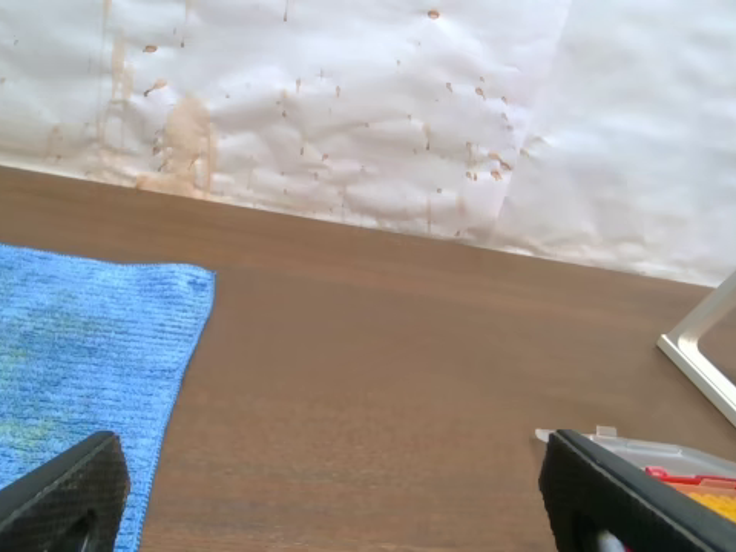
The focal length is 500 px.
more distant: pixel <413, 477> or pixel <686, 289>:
Pixel <686, 289>
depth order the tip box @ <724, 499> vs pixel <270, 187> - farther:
Pixel <270, 187>
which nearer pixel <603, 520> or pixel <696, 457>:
Pixel <603, 520>
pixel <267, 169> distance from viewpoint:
582 mm
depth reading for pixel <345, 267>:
522 mm
